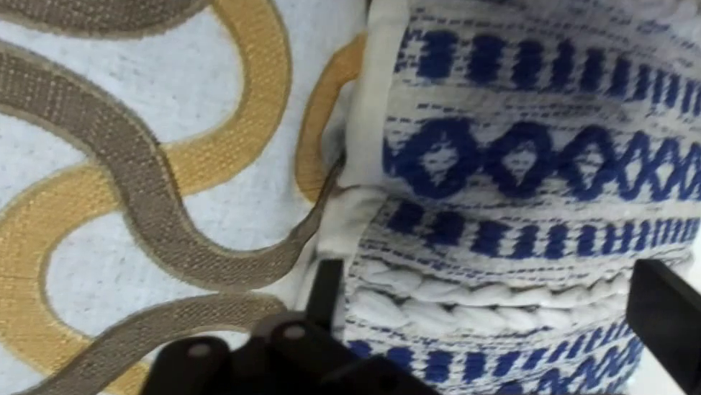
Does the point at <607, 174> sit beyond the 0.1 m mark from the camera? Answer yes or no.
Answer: Yes
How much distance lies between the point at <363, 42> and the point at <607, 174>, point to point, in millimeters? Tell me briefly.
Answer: The real-world distance between the point at <363, 42> and the point at <607, 174> is approximately 133 mm.
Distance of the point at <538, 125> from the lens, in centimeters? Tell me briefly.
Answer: The point at <538, 125> has a depth from the camera of 22.3 cm.
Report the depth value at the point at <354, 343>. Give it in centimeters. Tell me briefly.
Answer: The distance between the lens and the point at <354, 343> is 24.0 cm.
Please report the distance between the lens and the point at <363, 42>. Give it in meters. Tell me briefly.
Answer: Looking through the camera, the point at <363, 42> is about 0.233 m away.
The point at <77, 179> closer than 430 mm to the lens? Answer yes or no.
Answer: Yes
